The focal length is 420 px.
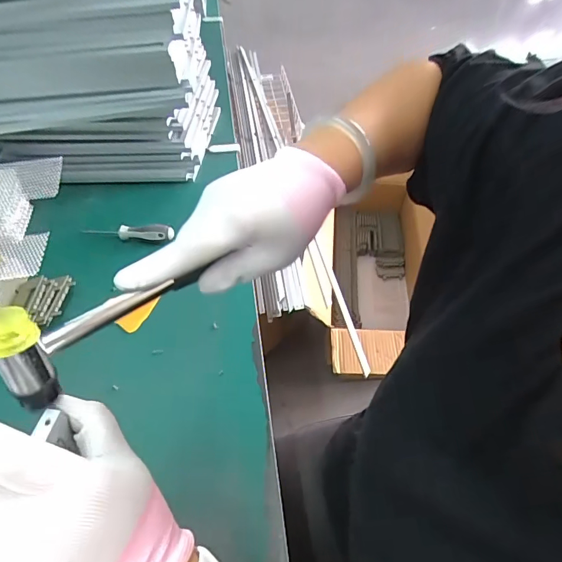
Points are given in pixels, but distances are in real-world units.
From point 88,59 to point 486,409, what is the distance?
638mm

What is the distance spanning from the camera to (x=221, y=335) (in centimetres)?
59.9

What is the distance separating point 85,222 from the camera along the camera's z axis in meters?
0.722

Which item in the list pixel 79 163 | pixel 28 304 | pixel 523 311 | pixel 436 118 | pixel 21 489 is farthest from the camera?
pixel 79 163

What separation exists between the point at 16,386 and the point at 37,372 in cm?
1.2

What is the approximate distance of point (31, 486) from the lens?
7.93 inches

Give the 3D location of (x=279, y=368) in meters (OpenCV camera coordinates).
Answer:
(-0.005, 0.285, 1.371)

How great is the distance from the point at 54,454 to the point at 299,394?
1.168 meters

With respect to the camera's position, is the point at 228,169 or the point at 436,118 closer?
the point at 436,118

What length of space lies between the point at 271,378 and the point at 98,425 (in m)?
1.117

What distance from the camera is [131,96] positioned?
64.8 cm

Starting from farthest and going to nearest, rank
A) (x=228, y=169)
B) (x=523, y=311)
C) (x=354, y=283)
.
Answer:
1. (x=354, y=283)
2. (x=228, y=169)
3. (x=523, y=311)

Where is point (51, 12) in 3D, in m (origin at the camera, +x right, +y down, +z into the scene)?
(-0.286, -0.336, 0.527)

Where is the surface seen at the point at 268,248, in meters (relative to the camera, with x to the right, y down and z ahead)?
(-0.009, -0.023, 0.300)

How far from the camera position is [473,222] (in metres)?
0.308

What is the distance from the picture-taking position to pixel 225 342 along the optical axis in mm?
601

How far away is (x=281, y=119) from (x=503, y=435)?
1.230 metres

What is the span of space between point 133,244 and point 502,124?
0.557 metres

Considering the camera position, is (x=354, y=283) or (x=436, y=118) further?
(x=354, y=283)

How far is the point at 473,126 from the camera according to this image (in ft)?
1.047

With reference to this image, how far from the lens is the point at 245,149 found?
46.56 inches

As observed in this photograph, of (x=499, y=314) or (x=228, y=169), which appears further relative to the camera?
(x=228, y=169)

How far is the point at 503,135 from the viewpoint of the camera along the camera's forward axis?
11.29 inches
